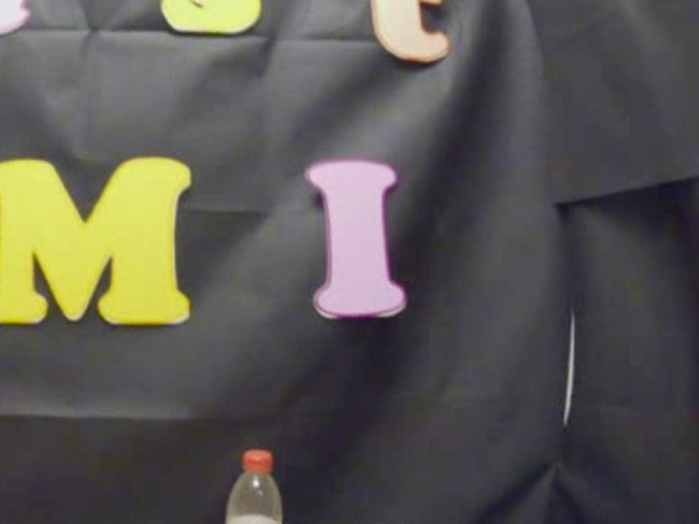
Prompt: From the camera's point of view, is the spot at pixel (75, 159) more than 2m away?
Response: no

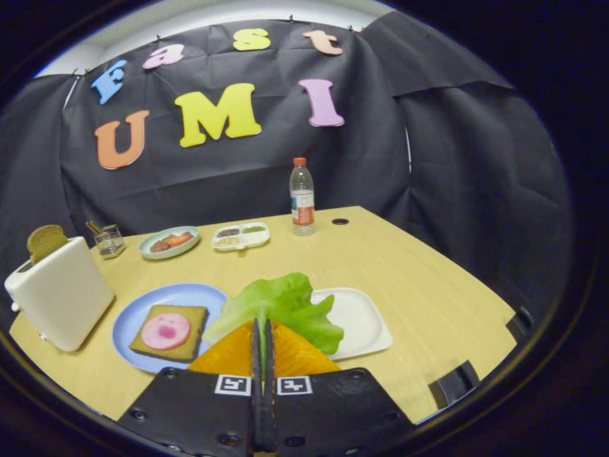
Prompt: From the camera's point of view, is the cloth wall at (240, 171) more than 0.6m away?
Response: yes

